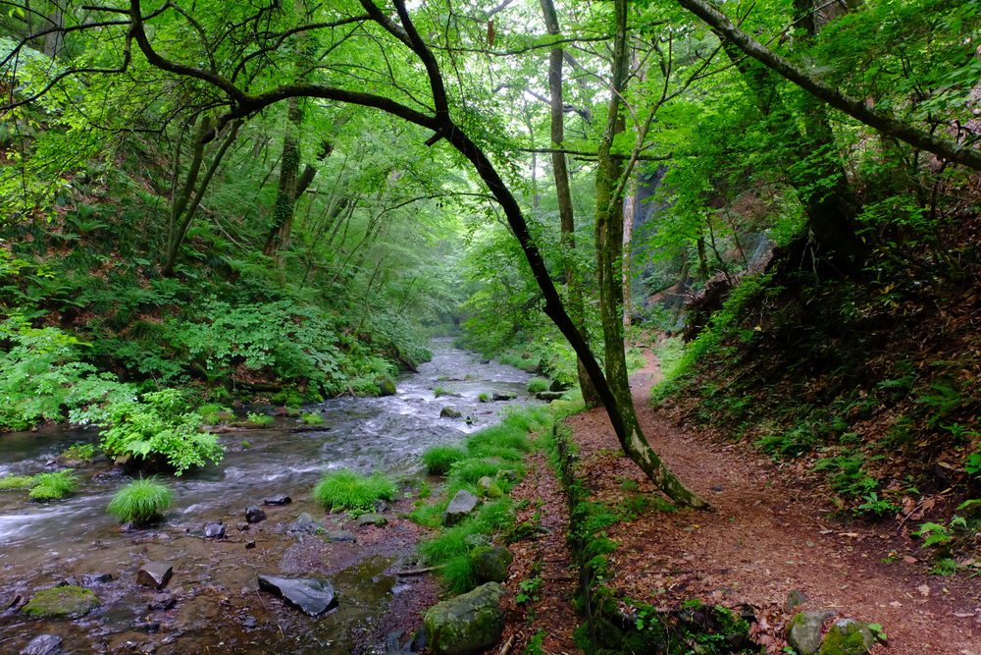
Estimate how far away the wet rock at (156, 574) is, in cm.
479.7
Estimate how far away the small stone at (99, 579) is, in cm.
478.5
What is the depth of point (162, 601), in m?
4.520
